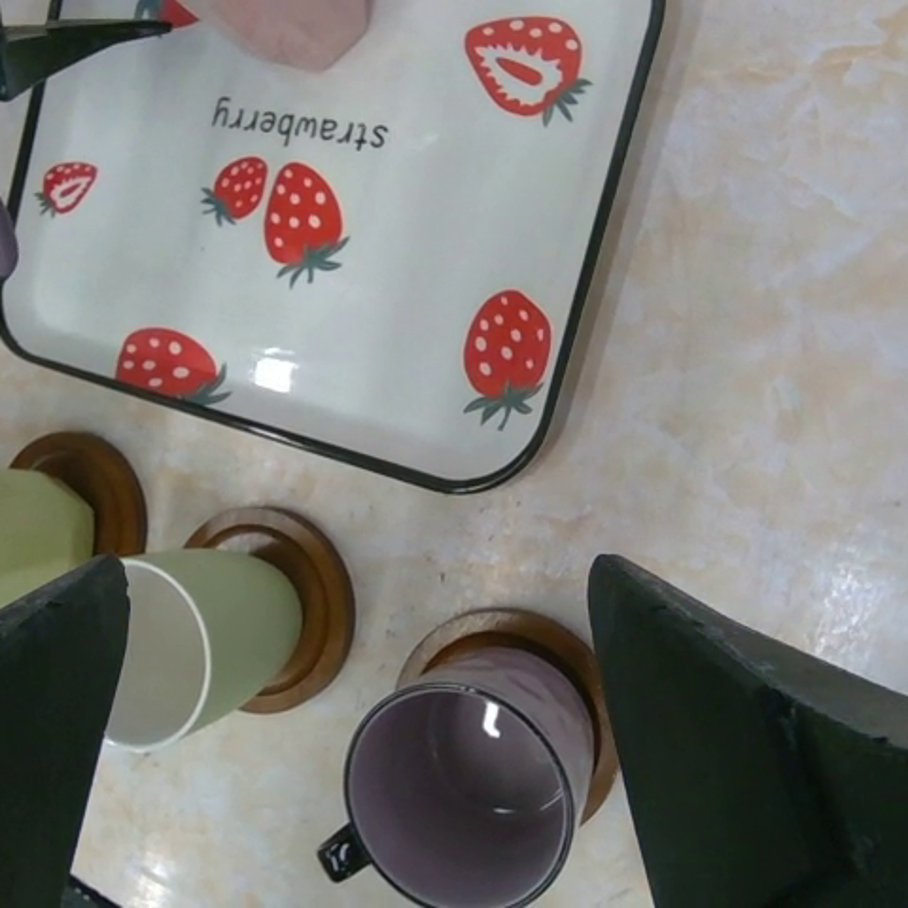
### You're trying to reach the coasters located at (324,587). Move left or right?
left

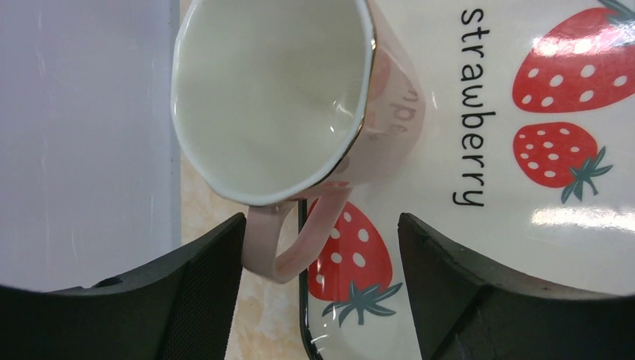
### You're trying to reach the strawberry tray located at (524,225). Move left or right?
right

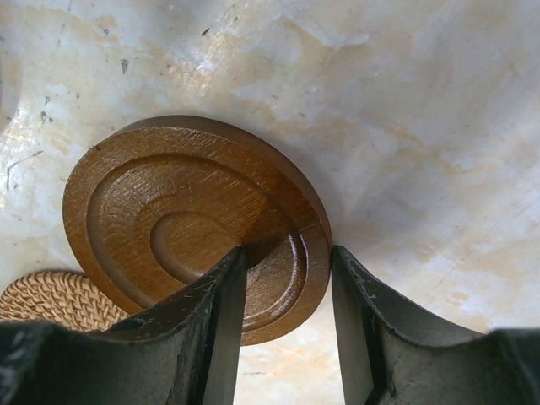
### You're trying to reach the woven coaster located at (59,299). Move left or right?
left

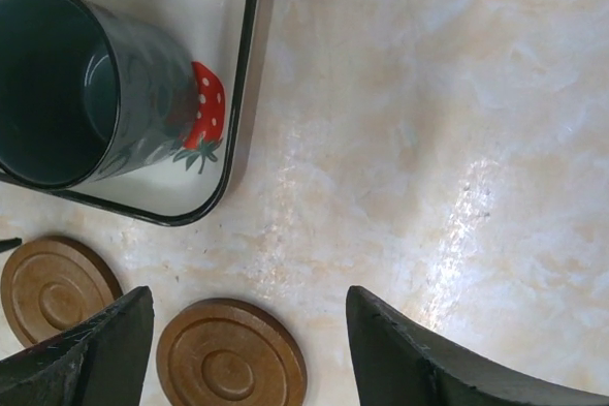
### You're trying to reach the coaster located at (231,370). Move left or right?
left

